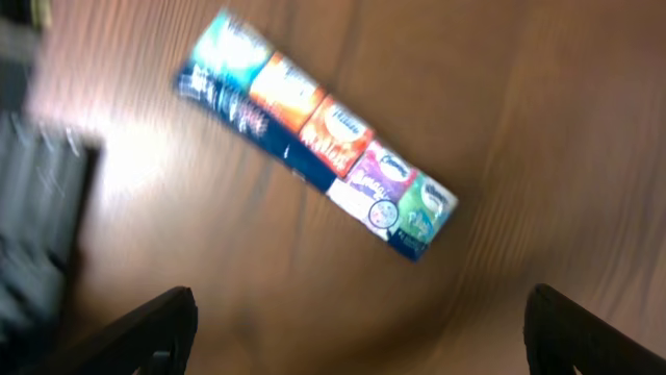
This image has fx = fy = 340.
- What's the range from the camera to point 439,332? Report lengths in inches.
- 15.4 inches
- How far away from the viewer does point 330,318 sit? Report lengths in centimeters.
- 36.5 centimeters
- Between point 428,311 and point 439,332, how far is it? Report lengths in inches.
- 1.2 inches
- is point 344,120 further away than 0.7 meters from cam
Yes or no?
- no
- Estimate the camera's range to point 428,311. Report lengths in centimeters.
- 38.6 centimeters
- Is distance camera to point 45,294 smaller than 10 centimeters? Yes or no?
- no
